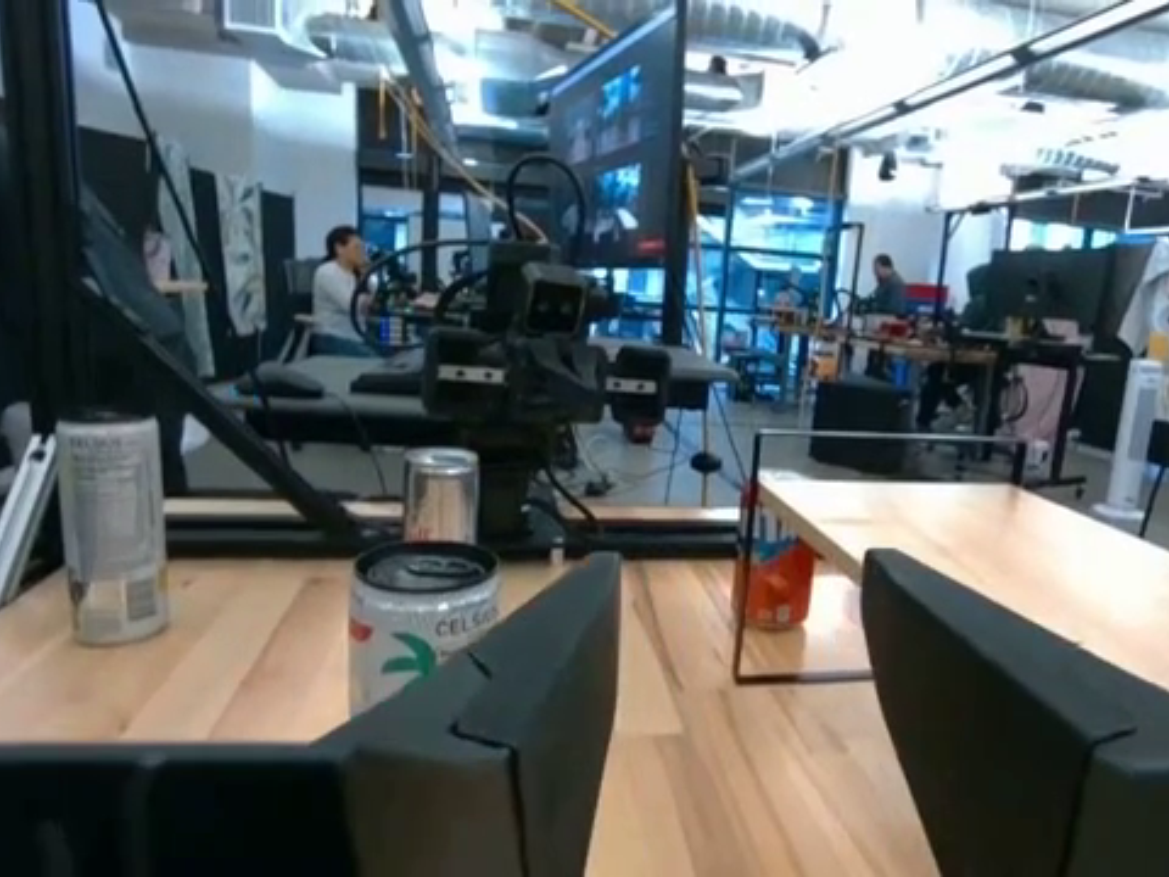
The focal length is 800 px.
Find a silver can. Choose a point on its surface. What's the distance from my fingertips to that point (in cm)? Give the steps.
Where the fingertips would meet: pixel (754, 580), depth: about 10.9 cm
Silver can: pixel (105, 442), depth: about 50.5 cm
Ahead = object depth - fingertip depth = 50.5 - 10.9 = 39.6 cm
Right of the fingertips: about -37.8 cm
Down from the fingertips: about -2.1 cm
Total distance = sqrt(ahead^2 + right^2 + down^2) = sqrt(39.6^2 + (-37.8)^2 + (-2.1)^2) = 54.8 cm
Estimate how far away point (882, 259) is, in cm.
500.3
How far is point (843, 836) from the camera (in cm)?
40.8
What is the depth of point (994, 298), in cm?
461.2
